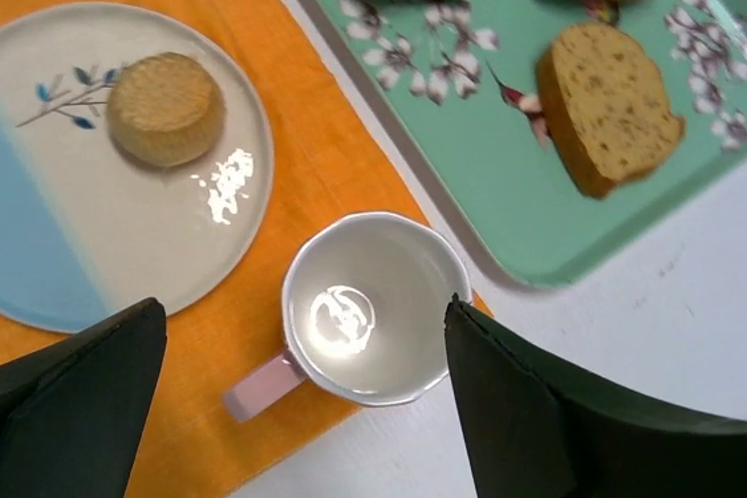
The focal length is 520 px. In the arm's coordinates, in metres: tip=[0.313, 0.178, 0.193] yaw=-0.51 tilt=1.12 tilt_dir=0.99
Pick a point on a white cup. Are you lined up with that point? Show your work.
White cup: at (373, 259)
Going straight down, the gripper lands at: (288, 329)
Gap right in the image ≈ 0.044 m
Gap up in the image ≈ 0.038 m
Image right, in the arm's axes = (cos(yaw), sin(yaw)) = (cos(-0.51), sin(-0.51)) = (0.873, -0.488)
Image up, in the arm's axes = (-sin(yaw), cos(yaw)) = (0.488, 0.873)
Move = gap right × image right + gap up × image up = 0.044 × (0.873, -0.488) + 0.038 × (0.488, 0.873) = (0.057, 0.012) m
New position = tip + move = (0.313, 0.178) + (0.057, 0.012) = (0.370, 0.190) m
Length of the move = √(0.057² + 0.012²) = 0.058 m
Lined up (within 0.02 m)? 0.058 ≥ 0.02, so no
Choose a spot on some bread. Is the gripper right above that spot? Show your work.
Bread: at (165, 108)
Going straight down, the gripper lands at: (288, 329)
Gap right in the image ≈ -0.068 m
Gap up in the image ≈ 0.126 m
Image right, in the arm's axes = (cos(yaw), sin(yaw)) = (cos(-0.51), sin(-0.51)) = (0.873, -0.488)
Image up, in the arm's axes = (-sin(yaw), cos(yaw)) = (0.488, 0.873)
Move = gap right × image right + gap up × image up = -0.068 × (0.873, -0.488) + 0.126 × (0.488, 0.873) = (0.002, 0.143) m
New position = tip + move = (0.313, 0.178) + (0.002, 0.143) = (0.315, 0.321) m
Length of the move = √(0.002² + 0.143²) = 0.143 m
Lined up (within 0.02 m)? 0.143 ≥ 0.02, so no
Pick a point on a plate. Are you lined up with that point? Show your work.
Plate: at (21, 206)
Going straight down, the gripper lands at: (288, 329)
Gap right in the image ≈ -0.154 m
Gap up in the image ≈ 0.078 m
Image right, in the arm's axes = (cos(yaw), sin(yaw)) = (cos(-0.51), sin(-0.51)) = (0.873, -0.488)
Image up, in the arm's axes = (-sin(yaw), cos(yaw)) = (0.488, 0.873)
Move = gap right × image right + gap up × image up = -0.154 × (0.873, -0.488) + 0.078 × (0.488, 0.873) = (-0.096, 0.143) m
New position = tip + move = (0.313, 0.178) + (-0.096, 0.143) = (0.217, 0.321) m
Length of the move = √((-0.096)² + 0.143²) = 0.172 m
Lined up (within 0.02 m)? 0.172 ≥ 0.02, so no
